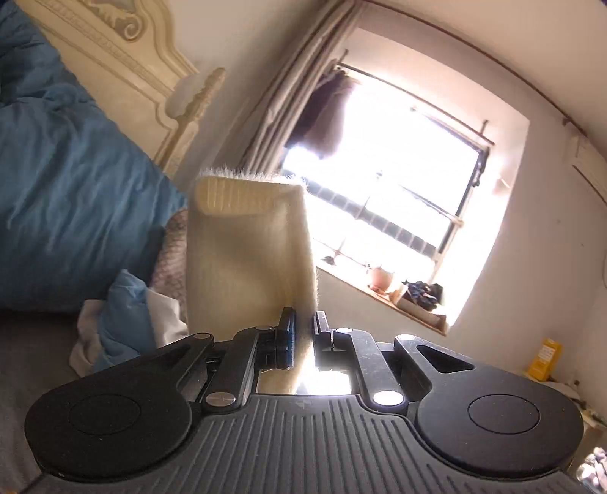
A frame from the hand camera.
Query: Tell me how far into the scene the spot at <235, 86> sits, measured from the camera.
1: 0.80 m
2: 3.47 m
3: 2.13 m
4: 1.31 m
Result: 4
Query: am i right that the spot at <326, 167> is further from camera than the spot at <141, 287>
1: Yes
2: No
Result: 1
Query: camera to the spot at <402, 200> distance pls
1: 4.83 m
2: 2.29 m
Result: 2
Query: How far away does the spot at <408, 146> sit from the point where this was shot?
1: 4.55 m
2: 9.05 m
3: 2.29 m
4: 18.00 m
Result: 3
Query: Depth to the spot at <450, 40>, please.
1: 0.96 m
2: 1.46 m
3: 2.20 m
Result: 2
